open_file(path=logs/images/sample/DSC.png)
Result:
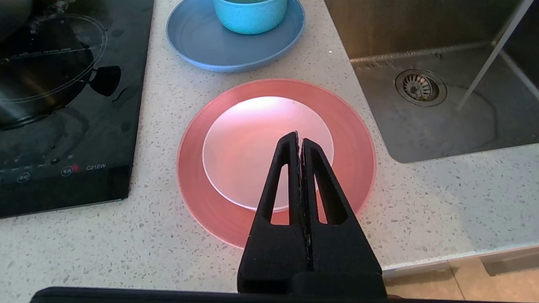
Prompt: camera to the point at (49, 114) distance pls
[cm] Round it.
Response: Roughly 34 centimetres

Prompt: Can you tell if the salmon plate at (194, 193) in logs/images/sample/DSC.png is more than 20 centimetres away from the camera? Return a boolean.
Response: True

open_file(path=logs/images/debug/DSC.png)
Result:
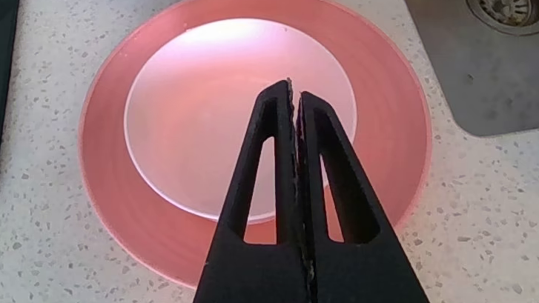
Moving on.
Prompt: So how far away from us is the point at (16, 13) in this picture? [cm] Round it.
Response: Roughly 33 centimetres

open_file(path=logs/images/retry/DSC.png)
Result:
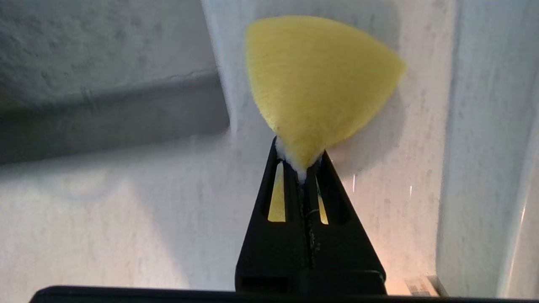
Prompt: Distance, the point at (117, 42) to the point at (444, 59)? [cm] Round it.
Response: Roughly 14 centimetres

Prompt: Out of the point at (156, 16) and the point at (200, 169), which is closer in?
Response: The point at (156, 16)

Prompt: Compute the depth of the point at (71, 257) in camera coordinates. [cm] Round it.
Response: Roughly 16 centimetres

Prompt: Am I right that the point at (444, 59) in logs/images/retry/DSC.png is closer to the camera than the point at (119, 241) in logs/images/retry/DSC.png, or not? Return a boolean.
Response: True

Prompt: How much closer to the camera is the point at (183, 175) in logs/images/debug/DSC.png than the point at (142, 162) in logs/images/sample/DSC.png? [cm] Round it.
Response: 7 centimetres

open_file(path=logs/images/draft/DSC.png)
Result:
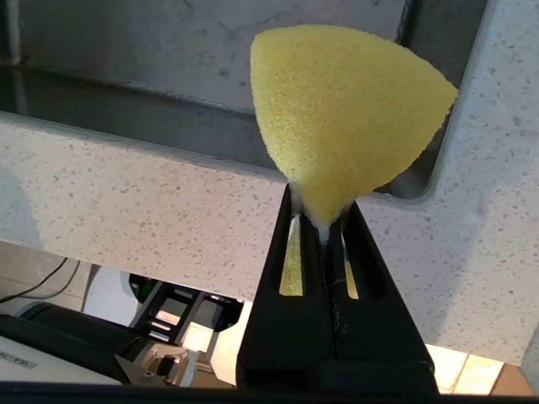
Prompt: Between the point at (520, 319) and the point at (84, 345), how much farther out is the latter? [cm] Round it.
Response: Roughly 18 centimetres

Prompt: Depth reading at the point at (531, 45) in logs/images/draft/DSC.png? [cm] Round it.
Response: Roughly 20 centimetres

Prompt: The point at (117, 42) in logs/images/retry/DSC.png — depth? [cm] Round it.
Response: Roughly 12 centimetres

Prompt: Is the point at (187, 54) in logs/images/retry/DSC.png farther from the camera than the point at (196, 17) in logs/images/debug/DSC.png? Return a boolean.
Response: False

